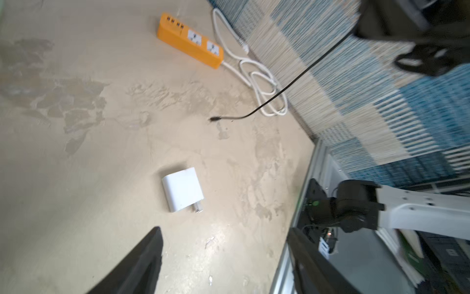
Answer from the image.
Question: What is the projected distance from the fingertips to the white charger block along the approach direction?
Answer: 13.5 cm

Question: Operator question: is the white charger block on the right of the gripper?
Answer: no

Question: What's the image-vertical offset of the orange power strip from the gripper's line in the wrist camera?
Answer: up: 10.9 cm

